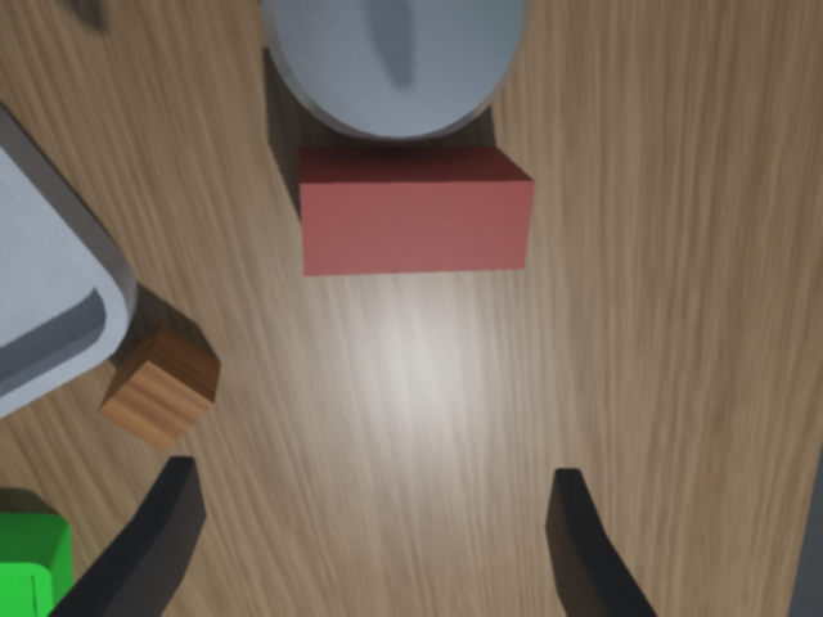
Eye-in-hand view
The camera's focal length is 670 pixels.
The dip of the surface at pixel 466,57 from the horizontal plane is 0 degrees.
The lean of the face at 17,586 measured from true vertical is 90 degrees.
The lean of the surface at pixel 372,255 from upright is 90 degrees.
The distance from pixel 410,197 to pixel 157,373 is 118 millimeters.
